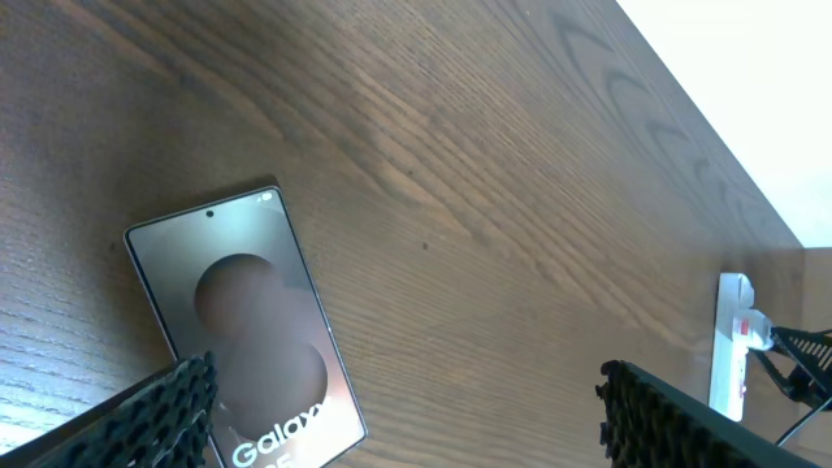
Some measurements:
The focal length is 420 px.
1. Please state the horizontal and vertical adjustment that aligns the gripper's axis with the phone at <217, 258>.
It's 10.2 cm left and 3.3 cm down in the gripper's frame.
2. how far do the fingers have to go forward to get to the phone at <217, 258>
11.7 cm or so.
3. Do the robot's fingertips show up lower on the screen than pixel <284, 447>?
No.
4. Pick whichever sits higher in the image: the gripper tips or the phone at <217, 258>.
The phone at <217, 258> is higher in the image.
